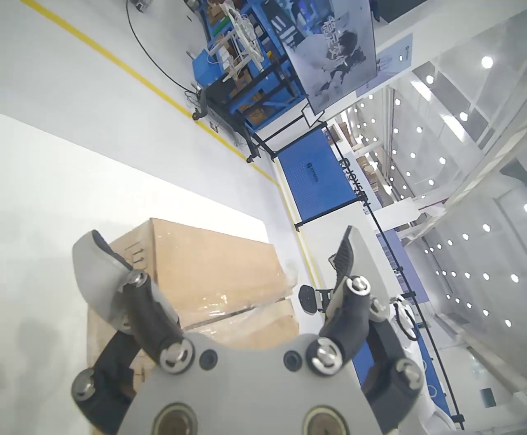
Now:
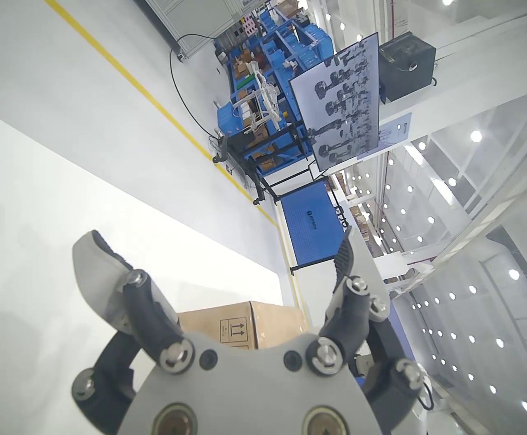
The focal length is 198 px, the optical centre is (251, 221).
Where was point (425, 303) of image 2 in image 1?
[438, 246]
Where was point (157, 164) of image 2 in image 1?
[125, 126]
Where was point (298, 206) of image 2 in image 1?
[297, 160]
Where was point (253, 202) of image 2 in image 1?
[247, 160]
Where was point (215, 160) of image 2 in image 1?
[195, 116]
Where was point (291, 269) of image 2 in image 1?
[296, 226]
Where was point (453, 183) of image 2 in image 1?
[464, 118]
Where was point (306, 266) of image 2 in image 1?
[312, 220]
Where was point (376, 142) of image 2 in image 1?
[375, 73]
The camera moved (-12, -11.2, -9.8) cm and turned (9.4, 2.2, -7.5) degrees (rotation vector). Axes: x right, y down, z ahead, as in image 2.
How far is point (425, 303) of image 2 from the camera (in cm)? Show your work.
Same point in image 1: (438, 246)
Lens distortion: too large to triangulate
Depth by eye: about 540.8 cm
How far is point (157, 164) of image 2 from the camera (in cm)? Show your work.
Same point in image 1: (125, 126)
Lens distortion: too large to triangulate
Depth by eye: about 141.8 cm
